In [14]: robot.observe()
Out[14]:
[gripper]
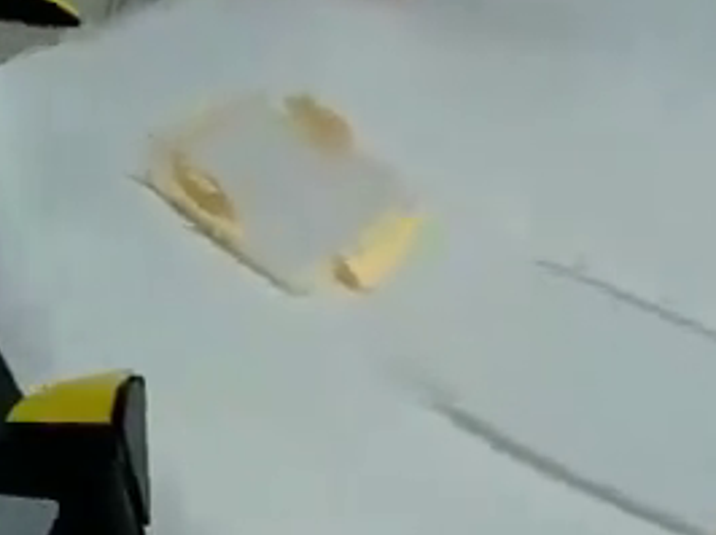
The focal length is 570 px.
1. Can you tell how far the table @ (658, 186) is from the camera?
around 0.343 m
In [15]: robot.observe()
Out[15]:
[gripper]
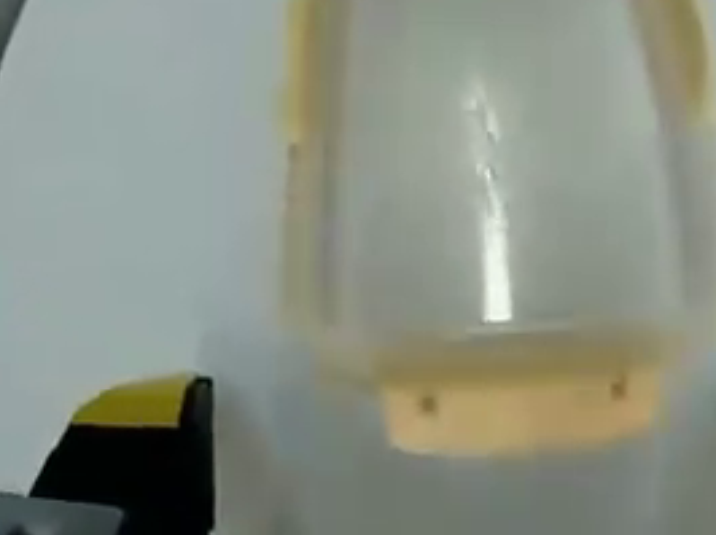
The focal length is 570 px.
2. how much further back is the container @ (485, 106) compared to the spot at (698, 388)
around 0.026 m
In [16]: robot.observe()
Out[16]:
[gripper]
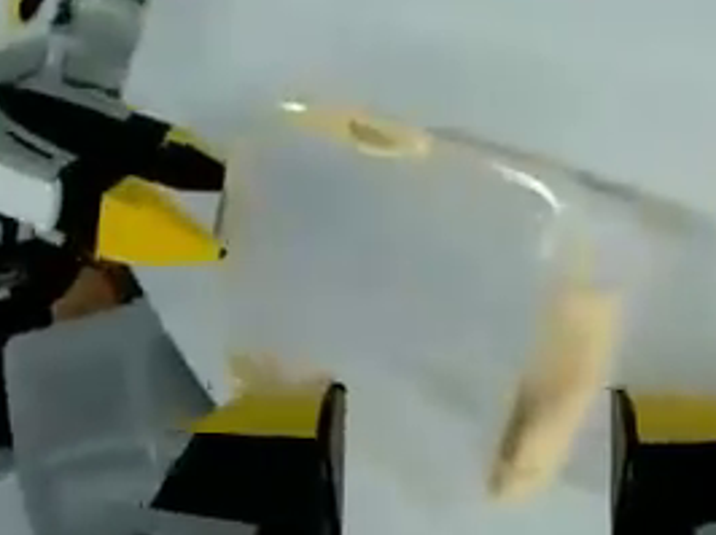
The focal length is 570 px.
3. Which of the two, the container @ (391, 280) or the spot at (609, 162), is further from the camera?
the container @ (391, 280)
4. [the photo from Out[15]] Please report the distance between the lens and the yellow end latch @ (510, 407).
around 0.129 m
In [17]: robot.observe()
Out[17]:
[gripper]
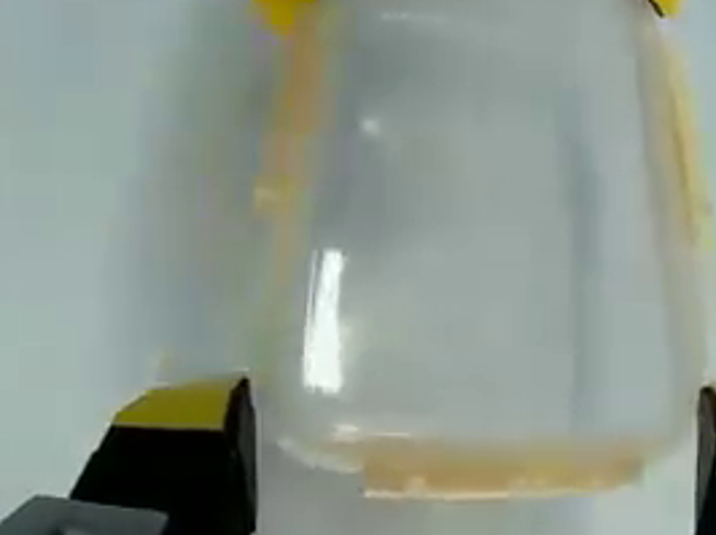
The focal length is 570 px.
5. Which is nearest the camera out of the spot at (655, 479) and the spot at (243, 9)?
the spot at (655, 479)
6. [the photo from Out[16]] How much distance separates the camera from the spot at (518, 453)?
around 0.221 m
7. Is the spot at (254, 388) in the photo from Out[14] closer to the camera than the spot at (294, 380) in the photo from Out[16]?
yes
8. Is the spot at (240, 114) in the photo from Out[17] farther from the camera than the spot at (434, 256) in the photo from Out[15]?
yes
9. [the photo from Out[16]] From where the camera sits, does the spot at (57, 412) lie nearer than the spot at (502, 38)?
no
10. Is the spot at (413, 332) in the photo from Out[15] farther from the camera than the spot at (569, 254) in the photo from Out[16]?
no
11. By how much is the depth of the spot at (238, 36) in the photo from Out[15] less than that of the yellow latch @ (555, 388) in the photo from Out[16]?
0.038 m
